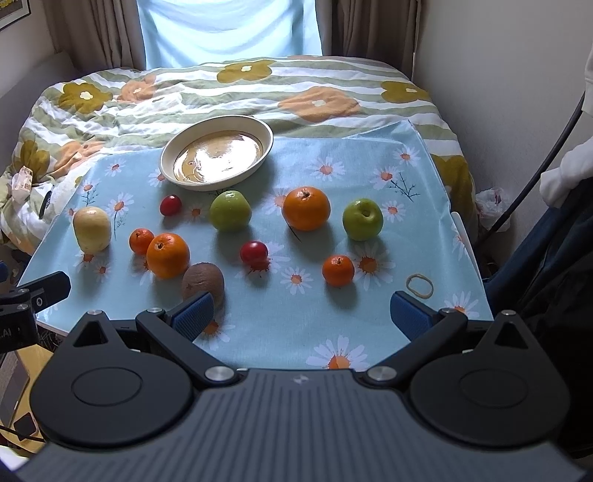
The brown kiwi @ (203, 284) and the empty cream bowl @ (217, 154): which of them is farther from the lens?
the empty cream bowl
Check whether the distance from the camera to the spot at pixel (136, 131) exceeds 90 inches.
no
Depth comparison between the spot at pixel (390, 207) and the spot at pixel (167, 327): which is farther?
the spot at pixel (390, 207)
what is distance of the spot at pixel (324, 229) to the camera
14.3 inches
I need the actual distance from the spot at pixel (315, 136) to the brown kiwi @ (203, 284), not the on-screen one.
24.6 inches
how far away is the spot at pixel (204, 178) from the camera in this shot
16.6 inches
